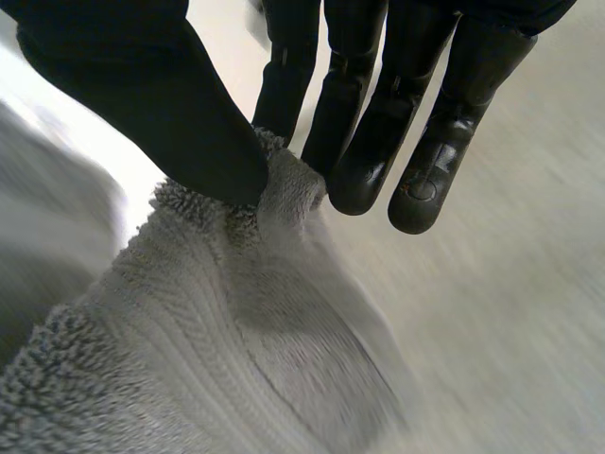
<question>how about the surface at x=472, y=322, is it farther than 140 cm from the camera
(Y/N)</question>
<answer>N.</answer>
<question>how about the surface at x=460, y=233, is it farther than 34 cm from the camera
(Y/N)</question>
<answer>Y.</answer>
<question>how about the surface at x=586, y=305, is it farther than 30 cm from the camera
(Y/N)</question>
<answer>Y.</answer>
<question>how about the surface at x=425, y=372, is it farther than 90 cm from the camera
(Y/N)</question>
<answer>N.</answer>
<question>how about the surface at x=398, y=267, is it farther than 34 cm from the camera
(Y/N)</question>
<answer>Y.</answer>
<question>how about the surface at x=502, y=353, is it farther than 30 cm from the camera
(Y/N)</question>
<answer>Y.</answer>
